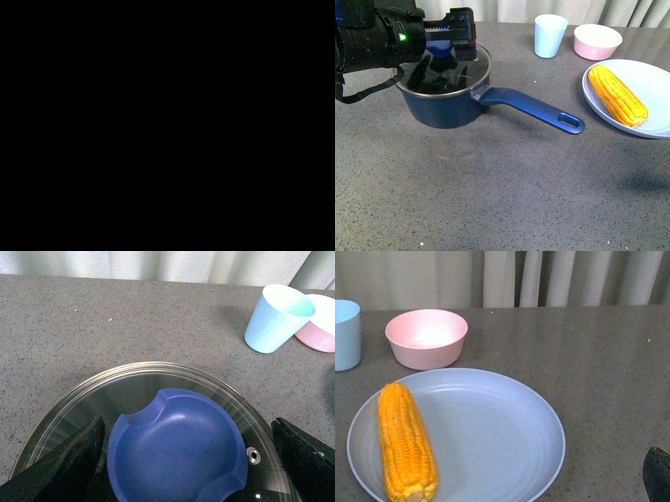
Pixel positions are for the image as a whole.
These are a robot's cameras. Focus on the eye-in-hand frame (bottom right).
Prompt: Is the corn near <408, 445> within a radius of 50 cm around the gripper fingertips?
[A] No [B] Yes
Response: [B]

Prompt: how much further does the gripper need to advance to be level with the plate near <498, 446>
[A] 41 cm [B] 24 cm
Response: [B]

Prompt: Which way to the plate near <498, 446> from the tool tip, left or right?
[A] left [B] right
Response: [B]

